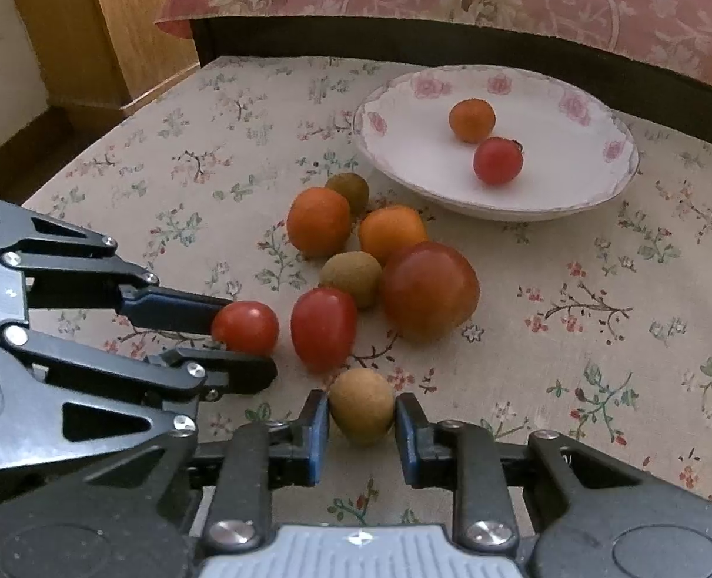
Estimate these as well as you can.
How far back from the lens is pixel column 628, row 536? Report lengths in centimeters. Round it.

Close to 5cm.

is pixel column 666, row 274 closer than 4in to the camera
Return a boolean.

false

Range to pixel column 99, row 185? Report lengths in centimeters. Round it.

About 31cm.

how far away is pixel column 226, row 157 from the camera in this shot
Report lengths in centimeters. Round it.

Roughly 31cm.

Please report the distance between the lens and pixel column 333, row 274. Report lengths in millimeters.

202mm or so.

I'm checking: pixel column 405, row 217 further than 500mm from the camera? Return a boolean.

false

